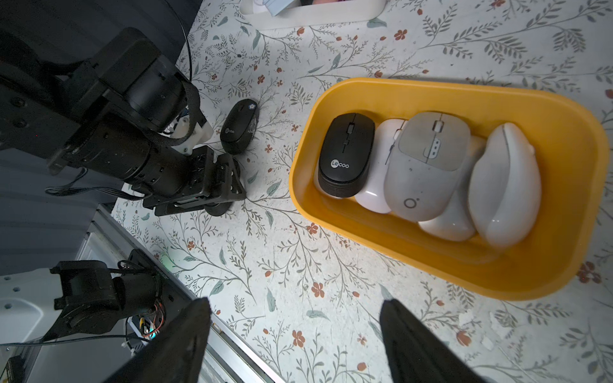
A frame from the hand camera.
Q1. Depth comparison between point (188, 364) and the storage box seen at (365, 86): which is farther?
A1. the storage box seen at (365, 86)

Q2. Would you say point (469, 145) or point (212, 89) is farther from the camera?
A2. point (212, 89)

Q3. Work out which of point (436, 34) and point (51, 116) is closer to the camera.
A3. point (51, 116)

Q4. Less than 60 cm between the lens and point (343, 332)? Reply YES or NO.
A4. YES

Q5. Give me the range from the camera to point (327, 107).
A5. 27.3 cm

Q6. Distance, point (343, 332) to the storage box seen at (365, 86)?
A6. 27.6 cm

